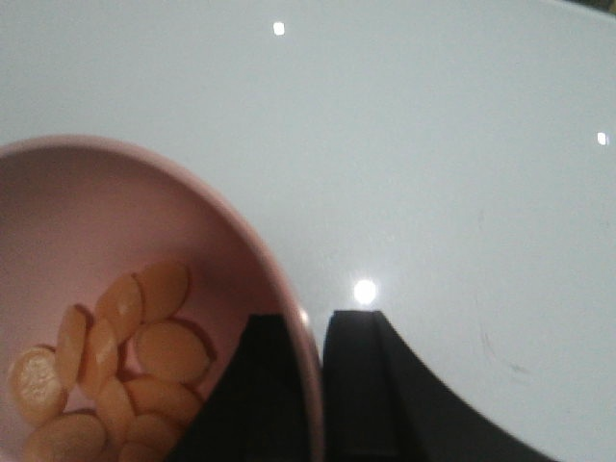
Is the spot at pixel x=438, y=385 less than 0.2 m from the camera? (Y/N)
Y
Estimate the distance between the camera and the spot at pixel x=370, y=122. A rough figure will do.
approx. 0.40 m
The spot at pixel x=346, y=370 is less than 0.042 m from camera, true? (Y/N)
N
